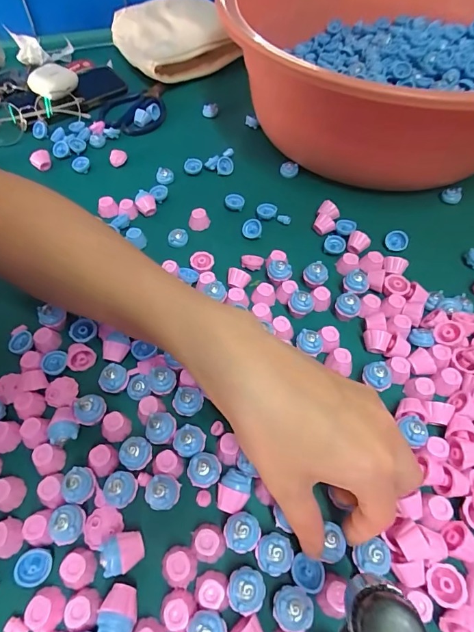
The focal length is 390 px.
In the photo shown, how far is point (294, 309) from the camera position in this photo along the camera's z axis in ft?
1.039

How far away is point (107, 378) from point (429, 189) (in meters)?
0.366

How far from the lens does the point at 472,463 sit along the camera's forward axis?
0.256m

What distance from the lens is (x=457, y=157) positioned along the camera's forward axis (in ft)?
1.173

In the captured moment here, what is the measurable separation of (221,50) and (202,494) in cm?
52.2

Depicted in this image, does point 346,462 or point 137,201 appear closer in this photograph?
point 346,462

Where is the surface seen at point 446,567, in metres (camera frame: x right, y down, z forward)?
(0.118, 0.142, 0.227)

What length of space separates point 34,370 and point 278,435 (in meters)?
0.191

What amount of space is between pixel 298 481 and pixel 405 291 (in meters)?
0.206

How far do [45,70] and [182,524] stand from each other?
532 millimetres

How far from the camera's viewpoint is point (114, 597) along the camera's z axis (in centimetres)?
21.2

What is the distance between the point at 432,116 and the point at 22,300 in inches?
13.98

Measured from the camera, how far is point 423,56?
0.460m

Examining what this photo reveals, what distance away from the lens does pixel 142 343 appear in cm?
29.8

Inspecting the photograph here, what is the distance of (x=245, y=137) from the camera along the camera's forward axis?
468 millimetres

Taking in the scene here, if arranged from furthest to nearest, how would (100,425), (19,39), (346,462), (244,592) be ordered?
(19,39)
(100,425)
(244,592)
(346,462)

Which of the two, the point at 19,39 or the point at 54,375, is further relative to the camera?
the point at 19,39

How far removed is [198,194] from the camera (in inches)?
16.07

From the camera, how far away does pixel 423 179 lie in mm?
388

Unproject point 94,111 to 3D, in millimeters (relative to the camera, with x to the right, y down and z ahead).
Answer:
(-177, -254, 472)

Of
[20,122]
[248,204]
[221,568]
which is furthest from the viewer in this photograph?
[20,122]

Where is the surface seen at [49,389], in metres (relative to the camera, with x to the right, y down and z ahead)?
(-0.137, 0.054, 0.282)

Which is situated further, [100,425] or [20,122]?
[20,122]
